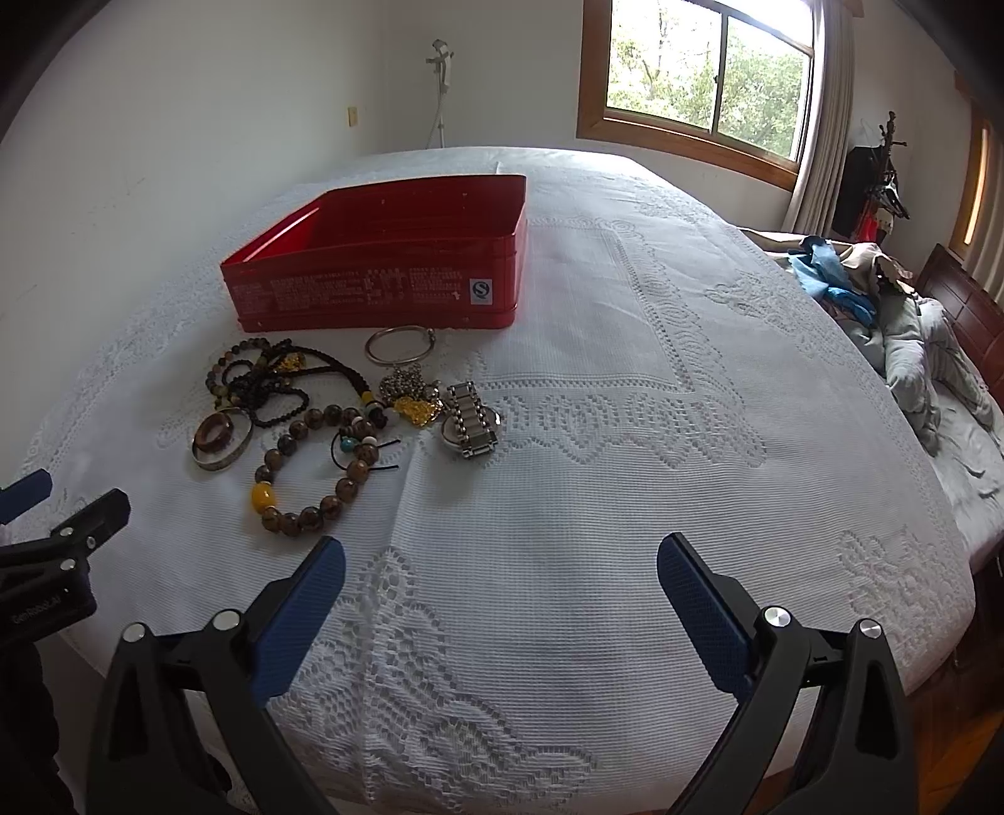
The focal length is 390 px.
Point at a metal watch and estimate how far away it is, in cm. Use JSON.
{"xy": [470, 419], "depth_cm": 18.8}
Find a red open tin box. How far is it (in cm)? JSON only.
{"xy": [382, 284], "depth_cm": 24.6}
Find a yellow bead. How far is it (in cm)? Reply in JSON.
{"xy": [263, 498], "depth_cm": 16.1}
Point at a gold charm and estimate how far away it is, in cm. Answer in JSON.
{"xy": [416, 409], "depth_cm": 20.8}
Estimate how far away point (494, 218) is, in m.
0.405
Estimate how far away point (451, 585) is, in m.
0.145
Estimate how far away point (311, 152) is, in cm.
87.8
